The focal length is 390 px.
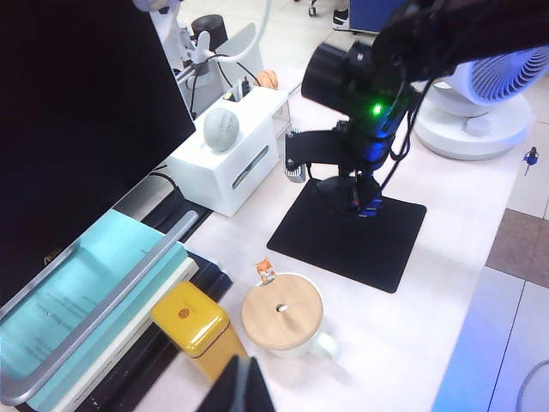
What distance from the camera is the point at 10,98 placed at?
37.0cm

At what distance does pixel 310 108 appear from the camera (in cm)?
91.2

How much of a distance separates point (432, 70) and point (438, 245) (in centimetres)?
33.6

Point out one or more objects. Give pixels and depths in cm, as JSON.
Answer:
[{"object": "yellow tin", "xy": [191, 318], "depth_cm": 44.0}]

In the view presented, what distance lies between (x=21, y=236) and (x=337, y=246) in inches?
16.95

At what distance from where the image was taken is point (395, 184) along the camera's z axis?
707mm

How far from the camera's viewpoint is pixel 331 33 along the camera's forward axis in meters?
2.806

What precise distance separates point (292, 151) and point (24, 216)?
1.017 ft

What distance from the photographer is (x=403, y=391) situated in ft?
1.569

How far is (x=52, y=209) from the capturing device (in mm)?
444

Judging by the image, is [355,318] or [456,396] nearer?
[355,318]

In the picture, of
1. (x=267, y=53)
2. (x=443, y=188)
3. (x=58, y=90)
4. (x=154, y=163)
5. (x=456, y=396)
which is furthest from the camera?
(x=267, y=53)

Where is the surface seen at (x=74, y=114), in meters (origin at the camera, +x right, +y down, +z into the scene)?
(-0.228, -0.101, 0.429)

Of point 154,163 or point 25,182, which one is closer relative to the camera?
point 25,182

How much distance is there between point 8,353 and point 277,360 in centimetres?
33.8

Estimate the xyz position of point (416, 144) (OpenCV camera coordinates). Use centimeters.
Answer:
(26.5, -12.3, 77.0)

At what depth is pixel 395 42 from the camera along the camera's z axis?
1.134ft

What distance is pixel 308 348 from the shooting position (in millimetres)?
485
